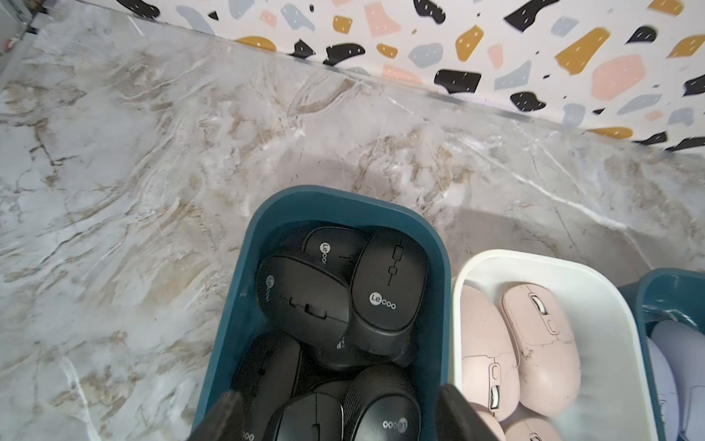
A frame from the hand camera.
In this image, the depth of the spot at 695,374 is roughly thirty-one centimetres.
From where the picture was taken, the spot at 663,328 is about thirty-four centimetres away.
From the lens, the spot at 57,385 is about twenty-three centimetres away.
The depth of the spot at 239,180 is thirty-two centimetres.
The spot at 495,19 lies at roughly thirty-five centimetres from the camera.
Between the spot at 347,376 and the spot at 518,294, the one closer to the camera is the spot at 347,376.
The actual distance between the spot at 239,180 and the spot at 57,385 is close to twenty-one centimetres.
